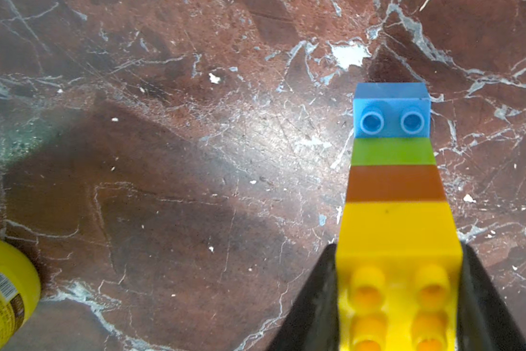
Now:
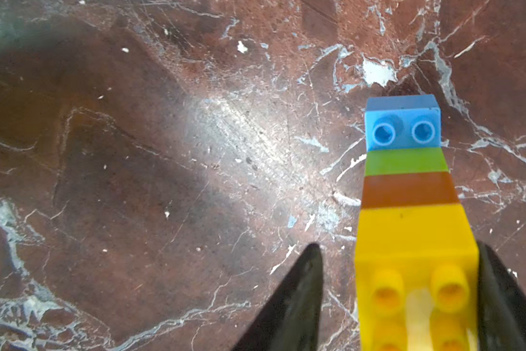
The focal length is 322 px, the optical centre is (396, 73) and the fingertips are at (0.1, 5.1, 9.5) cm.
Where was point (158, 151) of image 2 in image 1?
[181, 198]
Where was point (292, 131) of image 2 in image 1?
[290, 138]
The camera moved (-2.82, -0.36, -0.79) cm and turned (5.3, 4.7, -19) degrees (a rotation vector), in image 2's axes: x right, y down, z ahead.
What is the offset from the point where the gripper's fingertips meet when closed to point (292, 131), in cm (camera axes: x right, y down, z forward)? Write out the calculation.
In image 1: (290, 138)
Lens distortion: small
Corrected for the turn = (290, 138) rotated by (-5.3, -4.7, 19) degrees = (237, 127)
Parallax in x = 237 - 292 = -55 px
Pixels from centre = 237 - 396 = -159 px
Depth = (focal length × move right - pixels from centre × move ahead) / parallax = (322 × (-2.82) - (-159) × (-0.79)) / (-55) = (-908.04 - 125.61) / (-55) = -1033.65 / (-55) = 18.8 cm
Right of the camera ≈ -6.0 cm
Down from the camera ≈ 3.1 cm
From the fingertips = (right, down, depth) - fingertips = (-6.0, 3.1, 18.8) - (0.1, 5.1, 9.5) = (-6.1, -2.0, 9.3) cm
Between the fingers? no
